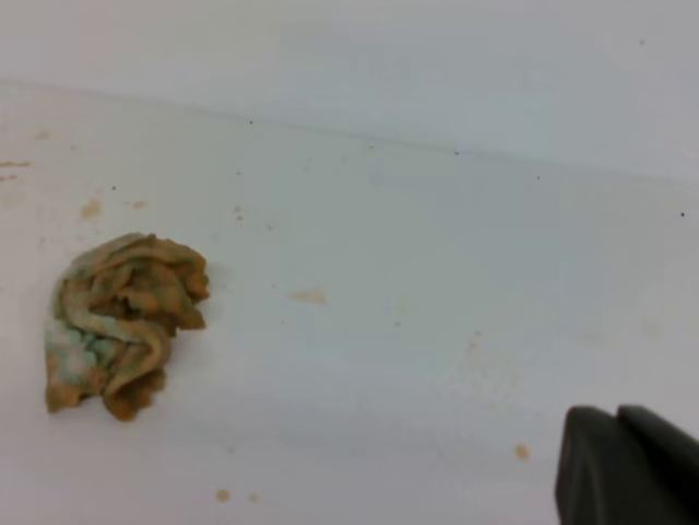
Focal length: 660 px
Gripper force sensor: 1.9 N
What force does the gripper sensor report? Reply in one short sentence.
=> The gripper force sensor reads 1.9 N.
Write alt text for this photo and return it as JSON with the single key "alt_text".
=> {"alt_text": "A crumpled brownish cloth on a white surface dotted with brown stains, with a dark gripper at the lower right edge."}
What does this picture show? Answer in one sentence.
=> A crumpled brown and pale green cloth lies on a stained white surface, with part of a dark gripper visible in the lower right corner.
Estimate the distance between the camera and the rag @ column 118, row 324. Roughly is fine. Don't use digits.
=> thirty-three centimetres
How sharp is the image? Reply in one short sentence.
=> The image is somewhat soft and blurry.
